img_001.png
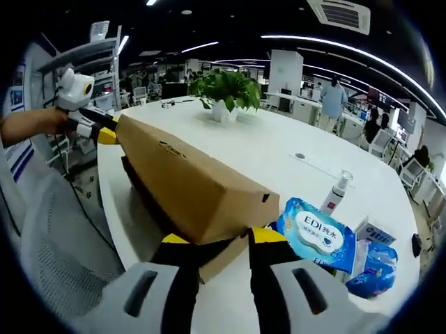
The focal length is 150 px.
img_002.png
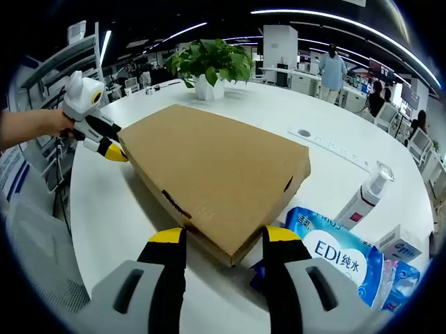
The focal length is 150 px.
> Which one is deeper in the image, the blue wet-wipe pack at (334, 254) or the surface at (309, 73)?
the surface at (309, 73)
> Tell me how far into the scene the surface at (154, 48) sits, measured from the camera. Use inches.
165.2 inches
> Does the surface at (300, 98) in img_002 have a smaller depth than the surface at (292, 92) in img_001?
yes
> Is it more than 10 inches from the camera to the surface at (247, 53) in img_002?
yes
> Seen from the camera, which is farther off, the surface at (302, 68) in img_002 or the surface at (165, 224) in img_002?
the surface at (302, 68) in img_002
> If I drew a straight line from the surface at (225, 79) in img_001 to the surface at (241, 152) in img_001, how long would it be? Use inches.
13.9 inches
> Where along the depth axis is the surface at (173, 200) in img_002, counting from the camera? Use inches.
4.5 inches
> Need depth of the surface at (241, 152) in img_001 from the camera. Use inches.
19.5 inches
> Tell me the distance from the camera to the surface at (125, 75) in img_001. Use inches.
171.6 inches
